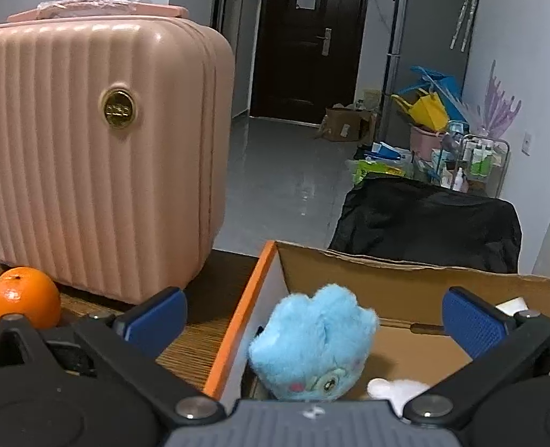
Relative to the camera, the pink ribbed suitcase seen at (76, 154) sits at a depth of twenty-seven centimetres.
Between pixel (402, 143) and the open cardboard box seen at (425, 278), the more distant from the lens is pixel (402, 143).
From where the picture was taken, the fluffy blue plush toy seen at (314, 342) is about twenty-three centimetres away.
